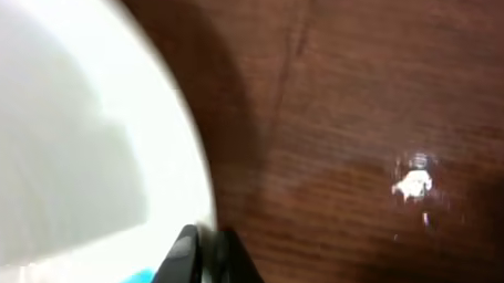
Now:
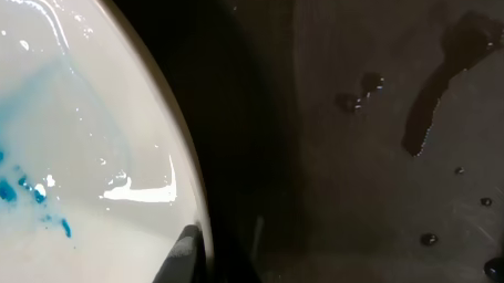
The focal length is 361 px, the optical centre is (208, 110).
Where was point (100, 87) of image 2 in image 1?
out of view
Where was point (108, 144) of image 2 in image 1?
out of view
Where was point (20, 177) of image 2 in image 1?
out of view
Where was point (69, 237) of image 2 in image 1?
out of view
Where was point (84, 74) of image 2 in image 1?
out of view
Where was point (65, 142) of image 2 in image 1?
out of view
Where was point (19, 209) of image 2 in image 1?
out of view
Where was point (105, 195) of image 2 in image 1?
out of view
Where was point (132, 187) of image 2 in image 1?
out of view
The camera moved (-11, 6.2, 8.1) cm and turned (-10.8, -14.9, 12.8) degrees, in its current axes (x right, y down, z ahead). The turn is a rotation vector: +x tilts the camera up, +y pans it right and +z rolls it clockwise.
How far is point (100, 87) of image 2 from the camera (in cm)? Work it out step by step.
Match in image 1: out of view, so can't triangulate
Depth ≈ 10.5 cm
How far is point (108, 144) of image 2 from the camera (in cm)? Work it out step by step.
Match in image 1: out of view, so can't triangulate
Depth ≈ 11.0 cm
